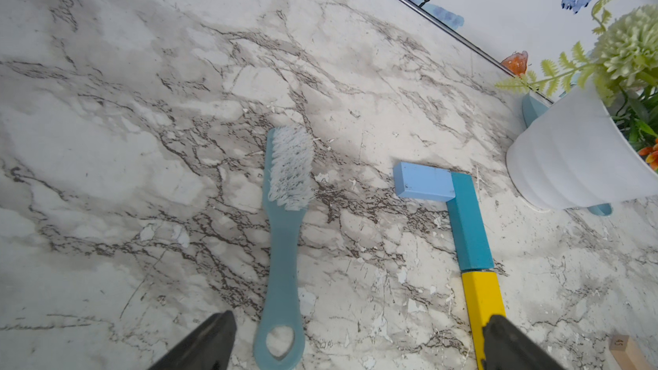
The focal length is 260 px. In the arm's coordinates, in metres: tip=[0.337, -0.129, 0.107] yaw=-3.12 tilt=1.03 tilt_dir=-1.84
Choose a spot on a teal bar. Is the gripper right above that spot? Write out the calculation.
Teal bar: at (470, 235)
Spot straight below the gripper: (291, 326)
Gap right in the picture ≈ 0.158 m
Gap up in the picture ≈ 0.071 m
Picture right, in the arm's axes = (cos(yaw), sin(yaw)) = (cos(-3.12), sin(-3.12)) = (-1.000, -0.022)
Picture up, in the arm's axes = (-sin(yaw), cos(yaw)) = (0.022, -1.000)
Move = gap right × picture right + gap up × picture up = 0.158 × (-1.000, -0.022) + 0.071 × (0.022, -1.000) = (-0.156, -0.074) m
Target = tip + move = (0.337, -0.129) + (-0.156, -0.074) = (0.181, -0.203) m
Length of the move = √((-0.156)² + (-0.074)²) = 0.173 m
Lined up (within 0.02 m)? 0.173 ≥ 0.02, so no
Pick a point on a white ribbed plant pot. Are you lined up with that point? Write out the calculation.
White ribbed plant pot: at (574, 163)
Spot straight below the gripper: (291, 326)
Gap right in the picture ≈ 0.248 m
Gap up in the picture ≈ 0.133 m
Picture right, in the arm's axes = (cos(yaw), sin(yaw)) = (cos(-3.12), sin(-3.12)) = (-1.000, -0.022)
Picture up, in the arm's axes = (-sin(yaw), cos(yaw)) = (0.022, -1.000)
Move = gap right × picture right + gap up × picture up = 0.248 × (-1.000, -0.022) + 0.133 × (0.022, -1.000) = (-0.245, -0.138) m
Target = tip + move = (0.337, -0.129) + (-0.245, -0.138) = (0.092, -0.267) m
Length of the move = √((-0.245)² + (-0.138)²) = 0.281 m
Lined up (within 0.02 m)? 0.281 ≥ 0.02, so no
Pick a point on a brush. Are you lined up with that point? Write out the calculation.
Brush: at (287, 189)
Spot straight below the gripper: (291, 326)
Gap right in the picture ≈ -0.015 m
Gap up in the picture ≈ 0.083 m
Picture right, in the arm's axes = (cos(yaw), sin(yaw)) = (cos(-3.12), sin(-3.12)) = (-1.000, -0.022)
Picture up, in the arm's axes = (-sin(yaw), cos(yaw)) = (0.022, -1.000)
Move = gap right × picture right + gap up × picture up = -0.015 × (-1.000, -0.022) + 0.083 × (0.022, -1.000) = (0.017, -0.083) m
Target = tip + move = (0.337, -0.129) + (0.017, -0.083) = (0.354, -0.212) m
Length of the move = √(0.017² + (-0.083)²) = 0.085 m
Lined up (within 0.02 m)? 0.085 ≥ 0.02, so no
